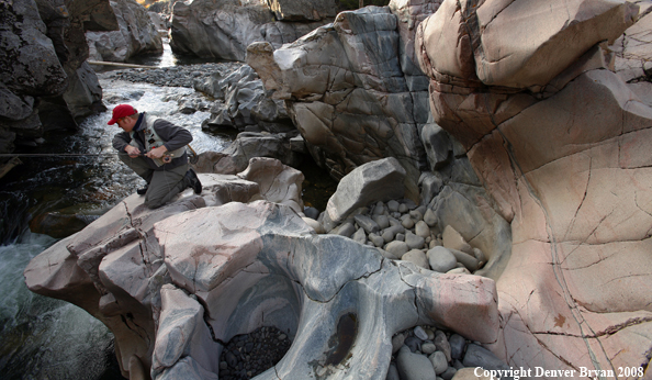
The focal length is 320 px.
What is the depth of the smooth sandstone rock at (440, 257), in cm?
338.7
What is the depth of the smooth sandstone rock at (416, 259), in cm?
355.7
